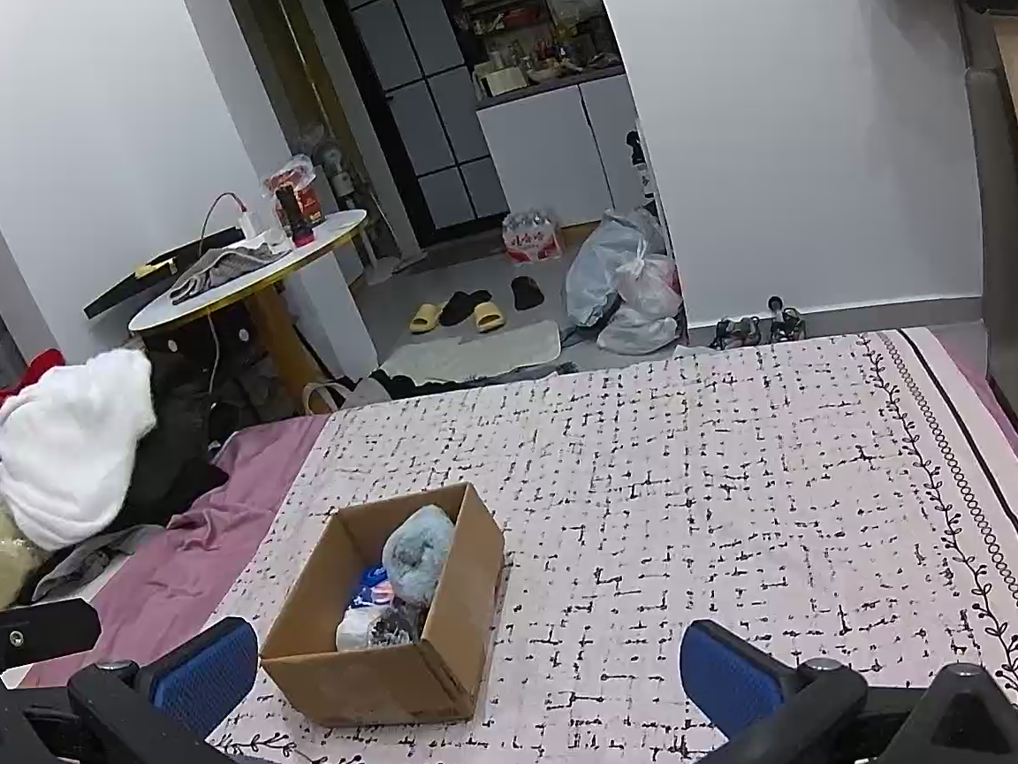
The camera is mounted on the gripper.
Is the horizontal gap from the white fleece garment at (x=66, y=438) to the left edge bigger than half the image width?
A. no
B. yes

A

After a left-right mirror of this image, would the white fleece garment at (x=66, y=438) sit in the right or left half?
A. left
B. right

B

